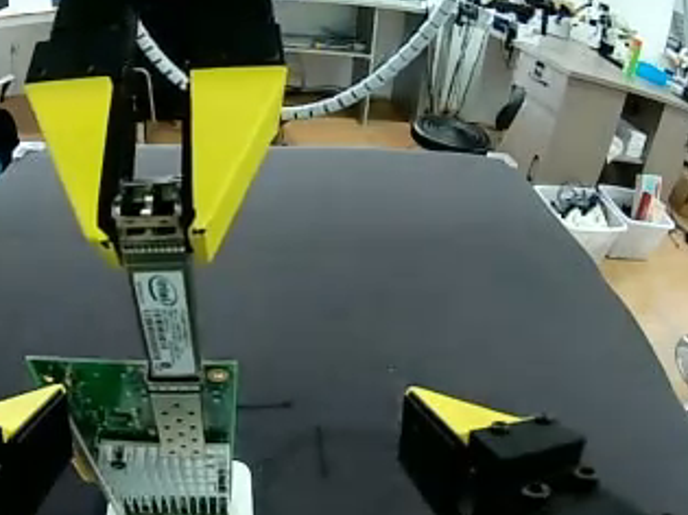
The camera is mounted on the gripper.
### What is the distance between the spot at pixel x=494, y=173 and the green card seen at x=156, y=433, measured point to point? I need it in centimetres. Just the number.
56.4

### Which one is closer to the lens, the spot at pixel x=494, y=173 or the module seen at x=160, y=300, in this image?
module seen at x=160, y=300

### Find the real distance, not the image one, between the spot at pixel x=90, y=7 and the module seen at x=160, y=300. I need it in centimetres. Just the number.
8.4

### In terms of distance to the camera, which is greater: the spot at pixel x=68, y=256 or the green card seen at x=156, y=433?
spot at pixel x=68, y=256

